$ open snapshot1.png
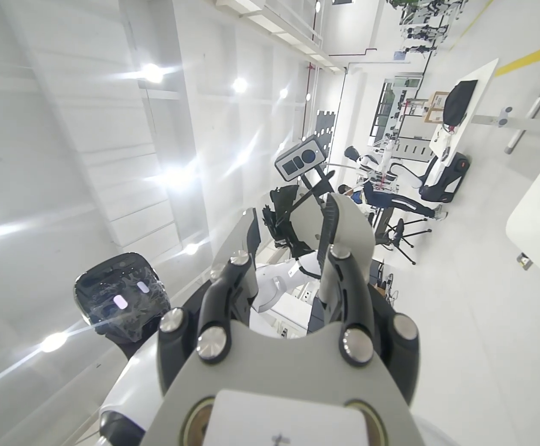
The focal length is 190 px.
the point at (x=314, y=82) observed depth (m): 6.31
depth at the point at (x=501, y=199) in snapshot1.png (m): 1.36
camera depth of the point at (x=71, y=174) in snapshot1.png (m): 2.82
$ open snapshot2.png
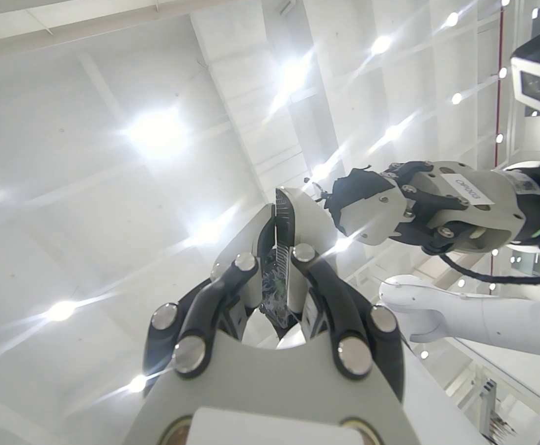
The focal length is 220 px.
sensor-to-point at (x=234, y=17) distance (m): 1.80
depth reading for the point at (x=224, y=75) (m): 1.96
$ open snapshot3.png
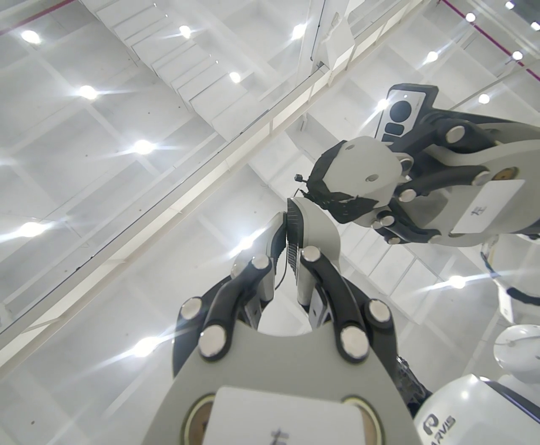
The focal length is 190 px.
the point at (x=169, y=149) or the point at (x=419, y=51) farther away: point at (x=419, y=51)
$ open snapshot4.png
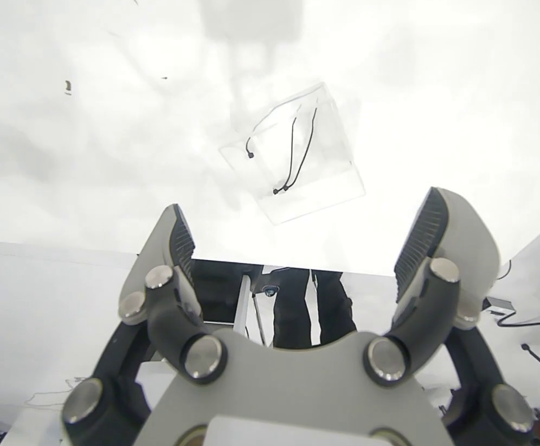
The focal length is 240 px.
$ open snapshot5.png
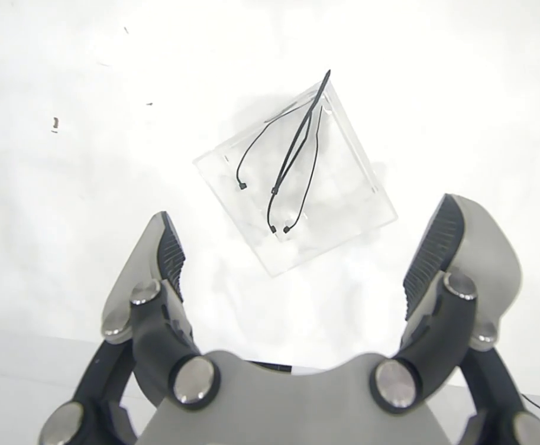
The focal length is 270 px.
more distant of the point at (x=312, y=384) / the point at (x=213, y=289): point at (x=213, y=289)
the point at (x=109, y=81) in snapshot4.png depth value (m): 0.19
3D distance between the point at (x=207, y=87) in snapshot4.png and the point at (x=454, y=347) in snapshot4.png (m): 0.21
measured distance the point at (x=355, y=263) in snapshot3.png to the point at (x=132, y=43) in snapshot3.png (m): 4.78
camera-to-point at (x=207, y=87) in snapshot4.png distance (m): 0.19
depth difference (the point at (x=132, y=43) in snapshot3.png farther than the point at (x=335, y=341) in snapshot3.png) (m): 2.73
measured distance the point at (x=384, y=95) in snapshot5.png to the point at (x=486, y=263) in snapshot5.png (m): 0.13
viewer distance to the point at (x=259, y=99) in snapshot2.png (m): 2.14
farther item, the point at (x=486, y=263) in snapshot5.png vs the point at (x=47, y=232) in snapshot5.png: point at (x=47, y=232) in snapshot5.png
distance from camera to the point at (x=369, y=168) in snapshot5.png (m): 0.18
